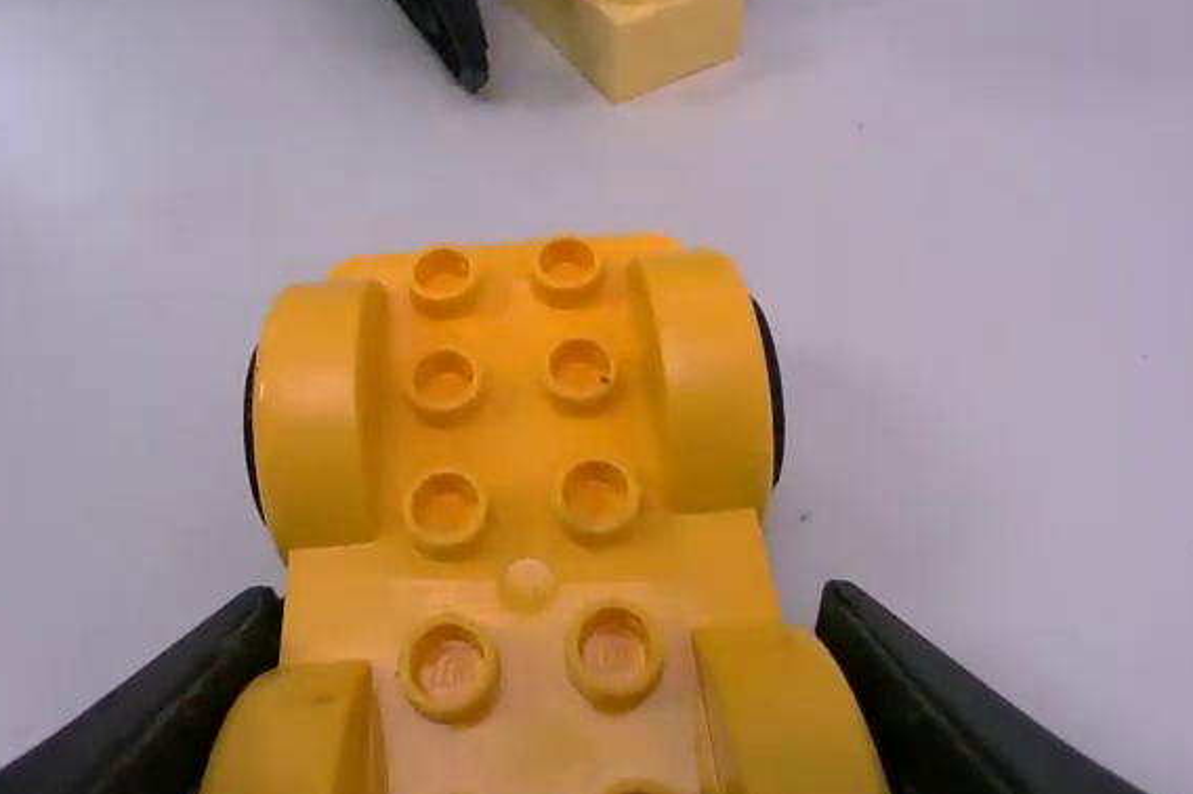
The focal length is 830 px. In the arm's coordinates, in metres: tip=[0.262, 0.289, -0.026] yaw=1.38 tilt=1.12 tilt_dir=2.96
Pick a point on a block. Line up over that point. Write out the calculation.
Block: pixel (641, 1)
Where the gripper would land: (554, 633)
Offset right in the picture ~ 0.017 m
Offset up in the picture ~ 0.118 m
Picture right, in the arm's axes = (cos(yaw), sin(yaw)) = (cos(1.38), sin(1.38)) = (0.190, 0.982)
Picture up, in the arm's axes = (-sin(yaw), cos(yaw)) = (-0.982, 0.190)
Move = offset right * picture right + offset up * picture up = 0.017 * (0.190, 0.982) + 0.118 * (-0.982, 0.190) = (-0.113, 0.039) m
Goal = tip + move = (0.262, 0.289) + (-0.113, 0.039) = (0.149, 0.328) m
Length of the move = sqrt((-0.113)**2 + 0.039**2) = 0.120 m
Lined up already (within 0.02 m)? 0.120 >= 0.02, so no
